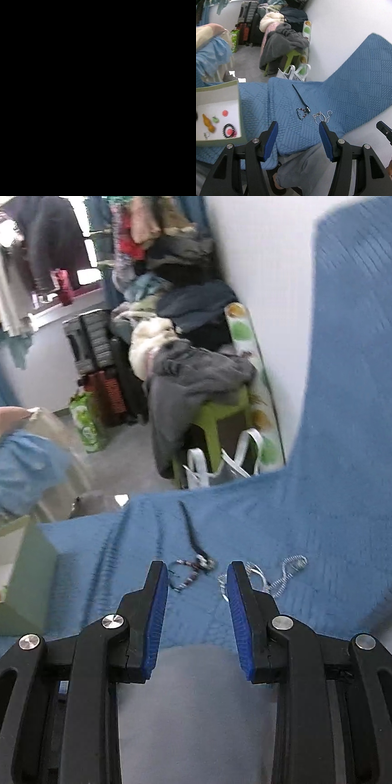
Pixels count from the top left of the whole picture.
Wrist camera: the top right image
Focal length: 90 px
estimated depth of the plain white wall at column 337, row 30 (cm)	53.3
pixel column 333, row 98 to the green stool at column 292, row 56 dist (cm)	49.4
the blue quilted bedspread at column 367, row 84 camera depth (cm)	33.6
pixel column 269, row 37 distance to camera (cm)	75.5
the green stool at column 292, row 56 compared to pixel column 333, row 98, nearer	pixel column 333, row 98
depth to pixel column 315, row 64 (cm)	82.9
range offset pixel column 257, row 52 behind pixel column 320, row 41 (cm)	51.1
